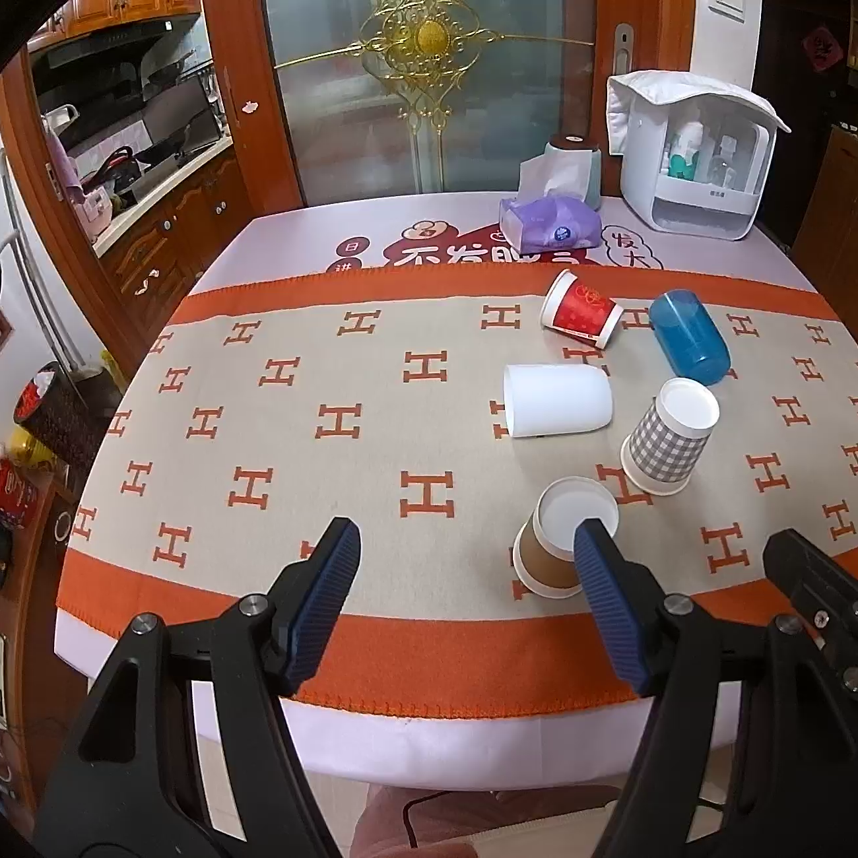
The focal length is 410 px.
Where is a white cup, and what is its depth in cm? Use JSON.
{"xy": [559, 401], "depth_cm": 34.5}
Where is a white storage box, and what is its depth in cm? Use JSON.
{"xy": [697, 172], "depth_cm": 54.7}
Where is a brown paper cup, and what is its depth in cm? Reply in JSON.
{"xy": [562, 548], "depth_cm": 23.4}
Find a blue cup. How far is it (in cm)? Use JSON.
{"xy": [689, 337], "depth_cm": 39.5}
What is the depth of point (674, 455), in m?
0.30
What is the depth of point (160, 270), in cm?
118.6
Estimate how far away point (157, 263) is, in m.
1.17
